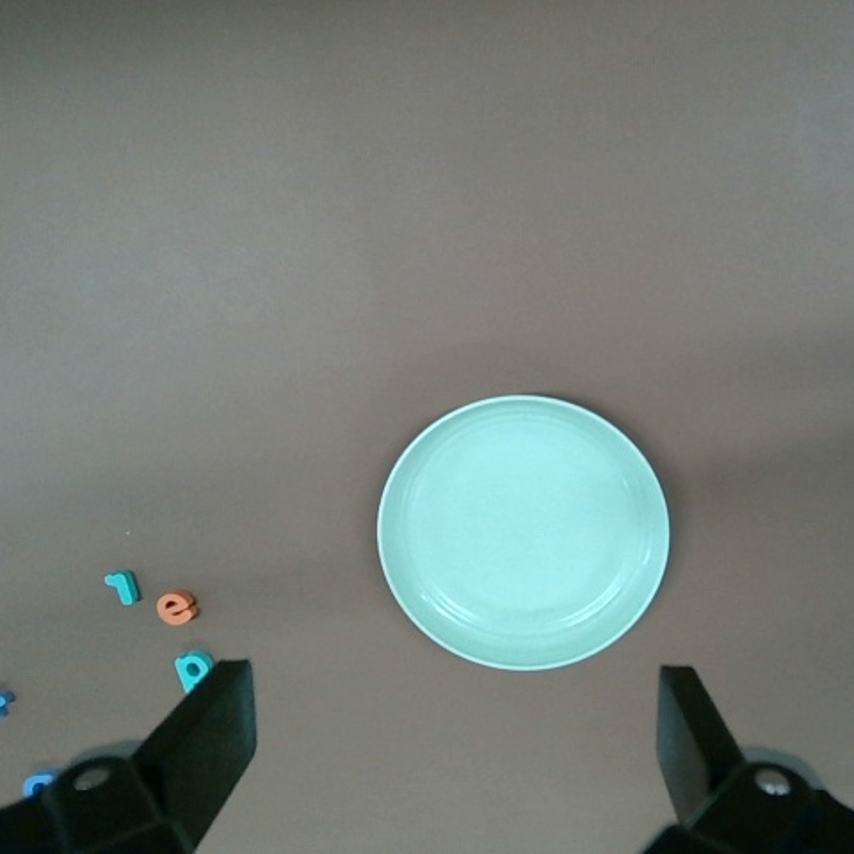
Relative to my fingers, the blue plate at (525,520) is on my right.
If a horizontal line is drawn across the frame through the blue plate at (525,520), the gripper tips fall below it.
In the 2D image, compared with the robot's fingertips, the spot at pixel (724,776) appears lower.
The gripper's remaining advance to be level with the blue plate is 32 centimetres.
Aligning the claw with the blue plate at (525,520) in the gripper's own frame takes 3 centimetres right and 4 centimetres down.
